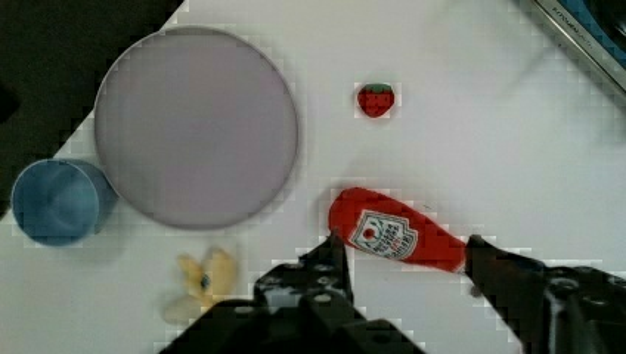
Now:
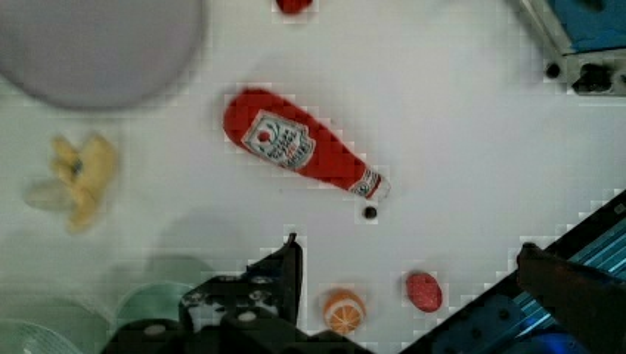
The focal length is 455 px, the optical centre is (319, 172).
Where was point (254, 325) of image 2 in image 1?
on the gripper
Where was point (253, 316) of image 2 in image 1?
on the gripper
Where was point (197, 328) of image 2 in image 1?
on the gripper
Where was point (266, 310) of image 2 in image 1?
on the gripper
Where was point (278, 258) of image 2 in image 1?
on the gripper
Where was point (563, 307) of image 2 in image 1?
on the gripper
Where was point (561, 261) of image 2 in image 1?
on the gripper
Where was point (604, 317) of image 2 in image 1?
on the gripper
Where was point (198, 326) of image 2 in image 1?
on the gripper
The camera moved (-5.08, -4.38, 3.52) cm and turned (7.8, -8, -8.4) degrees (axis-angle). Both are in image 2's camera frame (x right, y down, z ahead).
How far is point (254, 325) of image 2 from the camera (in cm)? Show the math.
In image 1: it moves with the camera, so can't triangulate
Estimated depth ≈ 9.8 cm
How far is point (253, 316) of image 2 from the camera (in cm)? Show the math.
In image 1: it moves with the camera, so can't triangulate
Estimated depth ≈ 10.1 cm
